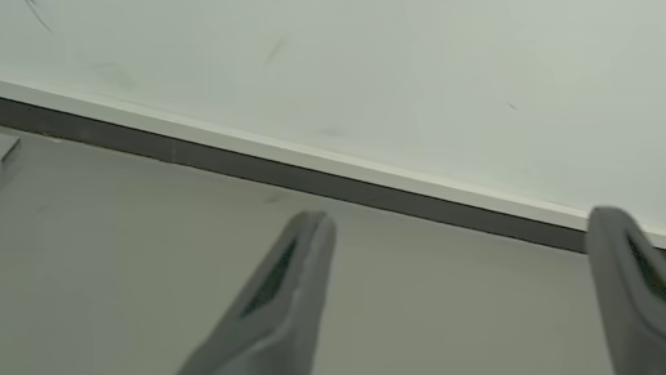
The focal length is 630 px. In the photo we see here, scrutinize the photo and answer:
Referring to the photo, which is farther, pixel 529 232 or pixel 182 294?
pixel 529 232

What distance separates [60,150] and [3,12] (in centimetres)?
16.6

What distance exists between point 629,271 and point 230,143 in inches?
28.68

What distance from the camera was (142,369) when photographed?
614 millimetres

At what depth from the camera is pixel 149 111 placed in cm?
78.8

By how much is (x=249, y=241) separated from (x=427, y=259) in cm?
21.6

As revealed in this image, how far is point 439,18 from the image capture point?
2.189ft

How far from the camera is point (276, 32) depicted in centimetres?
70.6

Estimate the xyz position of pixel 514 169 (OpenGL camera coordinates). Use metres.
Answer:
(0.229, 0.022, -0.772)

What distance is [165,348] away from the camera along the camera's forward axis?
24.93 inches

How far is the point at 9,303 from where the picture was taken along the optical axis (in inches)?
25.35

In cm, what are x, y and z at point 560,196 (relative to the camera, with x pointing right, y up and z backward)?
(29.7, -1.3, -78.7)

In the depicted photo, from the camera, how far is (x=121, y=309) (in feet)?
2.158

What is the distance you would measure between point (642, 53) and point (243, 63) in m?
0.449

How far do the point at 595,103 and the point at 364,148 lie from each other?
0.284 m

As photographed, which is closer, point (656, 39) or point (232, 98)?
point (656, 39)

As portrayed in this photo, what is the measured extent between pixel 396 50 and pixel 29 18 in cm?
40.1

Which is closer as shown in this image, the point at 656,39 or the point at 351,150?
the point at 656,39

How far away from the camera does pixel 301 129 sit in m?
0.780

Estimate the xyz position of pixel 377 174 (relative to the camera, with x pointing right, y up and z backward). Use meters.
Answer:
(0.057, 0.016, -0.789)

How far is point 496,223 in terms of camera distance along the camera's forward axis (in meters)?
0.824
